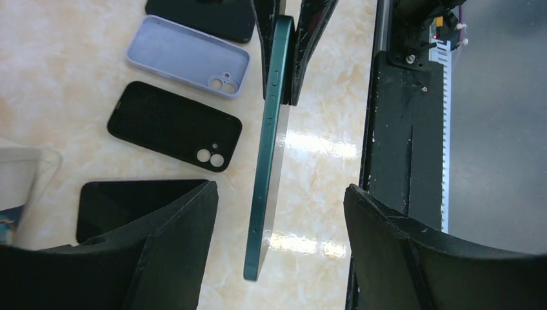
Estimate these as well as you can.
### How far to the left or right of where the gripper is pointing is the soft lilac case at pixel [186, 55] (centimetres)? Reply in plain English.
12.2 centimeters to the left, roughly.

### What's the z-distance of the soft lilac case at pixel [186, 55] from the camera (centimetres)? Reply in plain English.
The camera is 37.1 centimeters from the soft lilac case at pixel [186, 55].

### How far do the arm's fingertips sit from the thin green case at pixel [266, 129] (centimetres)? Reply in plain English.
Close to 3.4 centimeters.

